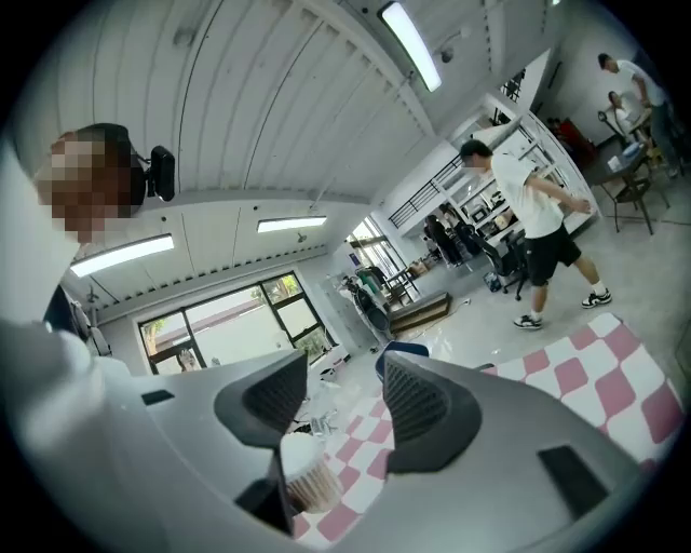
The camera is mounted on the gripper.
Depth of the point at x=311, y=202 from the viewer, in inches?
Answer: 96.4 inches.
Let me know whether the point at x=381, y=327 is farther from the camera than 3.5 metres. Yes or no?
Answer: No.
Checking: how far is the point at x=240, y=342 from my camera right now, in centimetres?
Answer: 276.5 centimetres.
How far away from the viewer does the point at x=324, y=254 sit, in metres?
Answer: 4.697 metres.
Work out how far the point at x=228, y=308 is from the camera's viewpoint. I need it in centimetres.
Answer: 289.9 centimetres.
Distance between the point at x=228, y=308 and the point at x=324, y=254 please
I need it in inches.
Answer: 112.0 inches.
